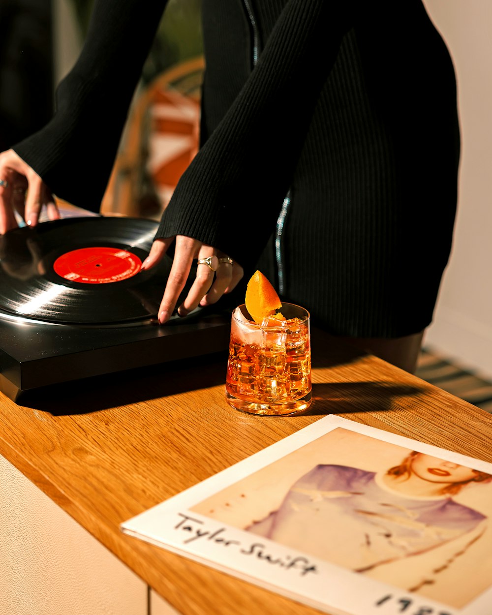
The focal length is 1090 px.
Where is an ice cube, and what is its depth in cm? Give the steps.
Pixel: (245, 330)
Endpoints: (232, 312), (261, 347)
Apparent size = sqrt((261 - 232)^2 + (347 - 312)^2) = 45 px
True size ≈ 3.8 cm
Depth = focal length * true size / apparent size = 1090 * 3.8 / 45 = 92.0 cm
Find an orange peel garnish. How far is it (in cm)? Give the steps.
Pixel: (262, 299)
Endpoints: (255, 272), (267, 316)
Apparent size = sqrt((267 - 255)^2 + (316 - 272)^2) = 46 px
True size ≈ 3.8 cm
Depth = focal length * true size / apparent size = 1090 * 3.8 / 46 = 90.0 cm
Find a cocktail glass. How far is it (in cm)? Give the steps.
Pixel: (270, 363)
Endpoints: (266, 415), (282, 303)
Apparent size = sqrt((282 - 266)^2 + (415 - 303)^2) = 113 px
True size ≈ 9.4 cm
Depth = focal length * true size / apparent size = 1090 * 9.4 / 113 = 90.7 cm
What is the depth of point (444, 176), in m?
1.228
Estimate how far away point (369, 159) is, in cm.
118.9
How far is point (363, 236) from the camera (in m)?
1.223
